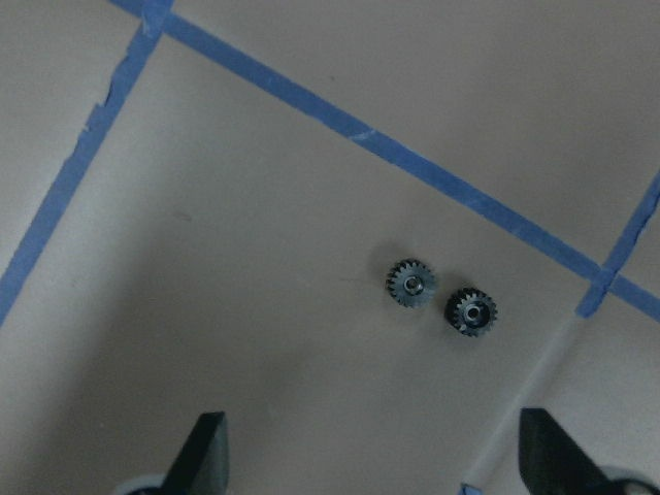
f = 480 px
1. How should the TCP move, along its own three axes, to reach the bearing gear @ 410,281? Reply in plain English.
Move the gripper 2.4 centimetres to the right, 3.5 centimetres up and 6.8 centimetres forward.
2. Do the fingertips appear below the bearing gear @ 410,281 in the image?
Yes.
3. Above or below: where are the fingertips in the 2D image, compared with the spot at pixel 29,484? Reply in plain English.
The fingertips appear above the spot at pixel 29,484 in the 2D image.
